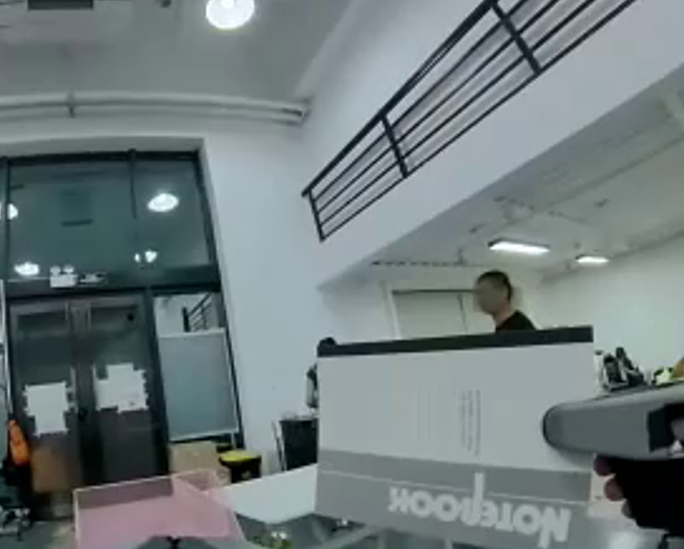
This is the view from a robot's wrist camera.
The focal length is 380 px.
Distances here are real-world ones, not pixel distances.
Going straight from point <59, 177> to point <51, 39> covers 1.62 metres.
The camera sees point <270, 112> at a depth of 5.16 metres.
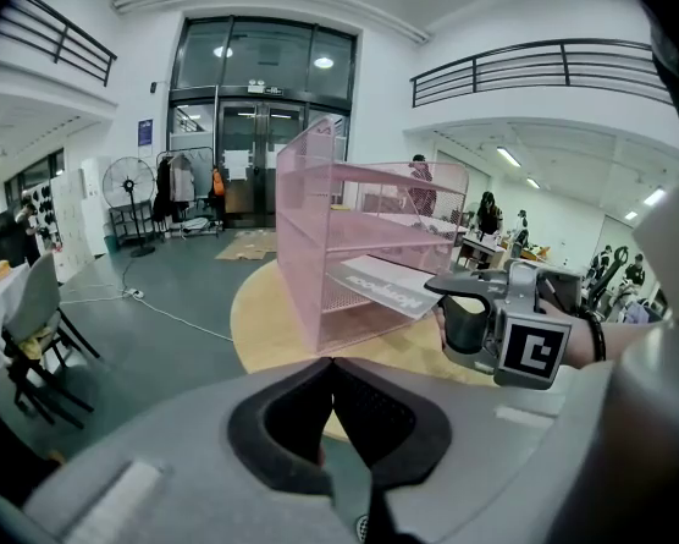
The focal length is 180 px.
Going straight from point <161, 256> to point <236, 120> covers 2.58 metres.
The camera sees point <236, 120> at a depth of 2.39 metres.
